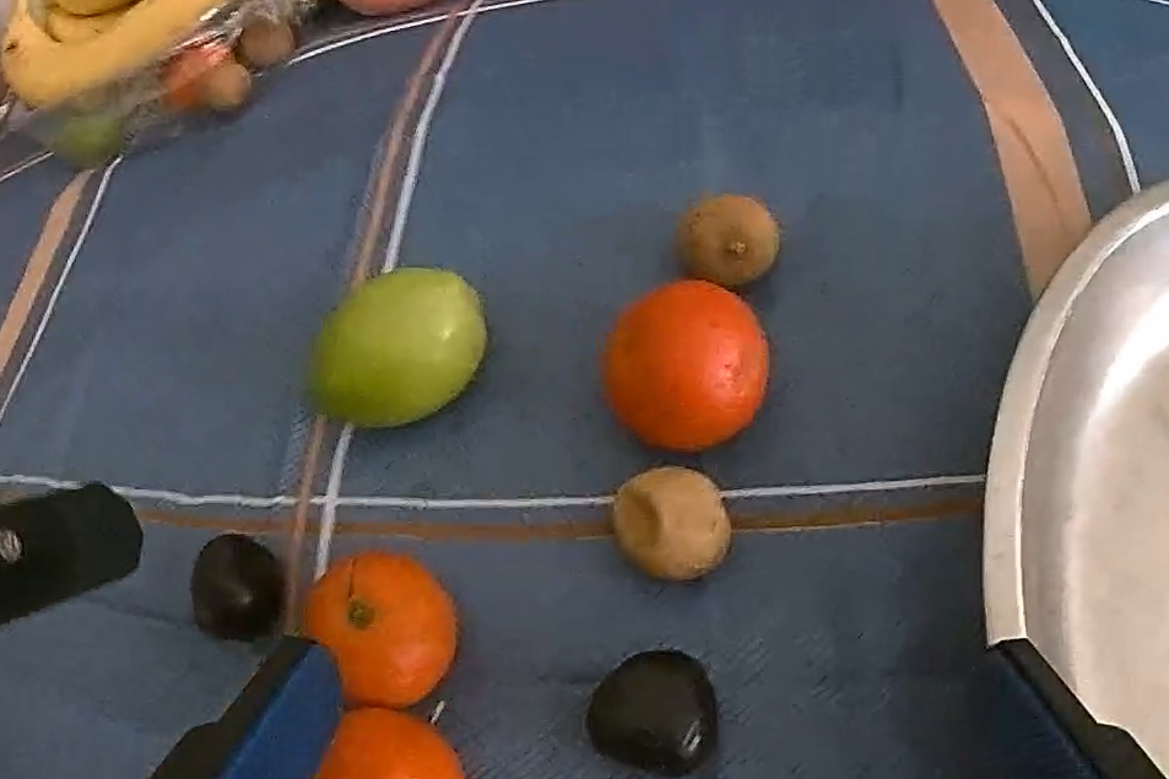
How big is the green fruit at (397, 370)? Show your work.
True size ≈ 3.9 cm
Edges: (397, 269), (397, 425)
Apparent size = 425 − 269 = 156 px
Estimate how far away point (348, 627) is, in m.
0.145
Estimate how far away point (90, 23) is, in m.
0.268
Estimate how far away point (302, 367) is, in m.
0.209
